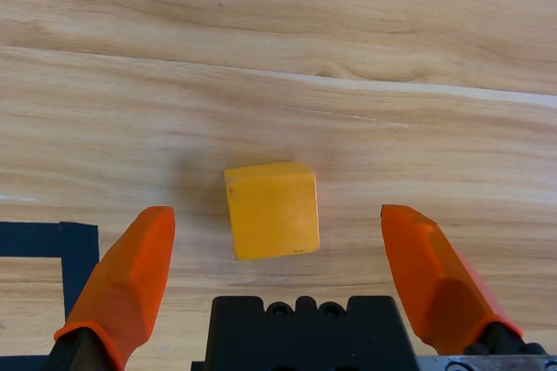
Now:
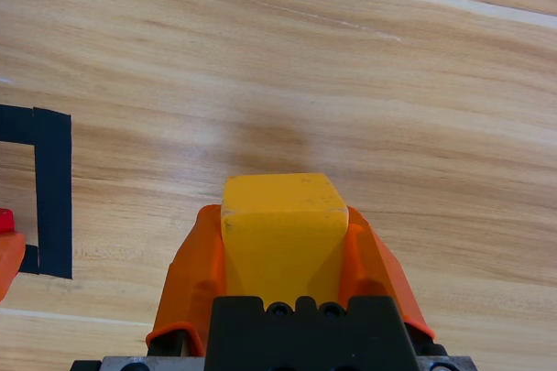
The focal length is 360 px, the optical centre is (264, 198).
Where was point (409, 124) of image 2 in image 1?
[422, 199]
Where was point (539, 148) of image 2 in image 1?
[540, 207]
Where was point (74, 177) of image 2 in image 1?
hidden
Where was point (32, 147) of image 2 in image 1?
[59, 259]
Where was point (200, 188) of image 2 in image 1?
[229, 280]
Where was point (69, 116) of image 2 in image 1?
[95, 227]
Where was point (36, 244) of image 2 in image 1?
hidden
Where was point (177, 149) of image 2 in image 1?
[204, 246]
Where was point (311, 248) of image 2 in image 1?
hidden
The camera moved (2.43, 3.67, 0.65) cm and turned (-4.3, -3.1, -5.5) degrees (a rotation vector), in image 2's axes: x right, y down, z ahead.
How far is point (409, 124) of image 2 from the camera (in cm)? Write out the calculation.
Match in image 1: (422, 199)
Lens distortion: small
Without the rotation = (422, 199) rotated by (4.3, 3.1, 5.5) degrees = (446, 188)
Parallax in y = 188 − 124 = 64 px
Pixels from centre = 188 − 198 = -10 px
Depth = (focal length × move down − pixels from centre × move ahead) ÷ parallax = (360 × 3.67 − (-10) × 0.65) ÷ 64 = (1321.2 − (-6.5)) ÷ 64 = 1327.7 ÷ 64 = 20.7 cm
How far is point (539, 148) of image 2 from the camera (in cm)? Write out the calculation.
Match in image 1: (540, 207)
Lens distortion: small
Without the rotation = (540, 207) rotated by (4.3, 3.1, 5.5) degrees = (571, 208)
Parallax in y = 208 − 148 = 60 px
Pixels from centre = 208 − 198 = 10 px
Depth = (focal length × move down − pixels from centre × move ahead) ÷ parallax = (360 × 3.67 − 10 × 0.65) ÷ 60 = (1321.2 − 6.5) ÷ 60 = 1314.7 ÷ 60 = 21.9 cm
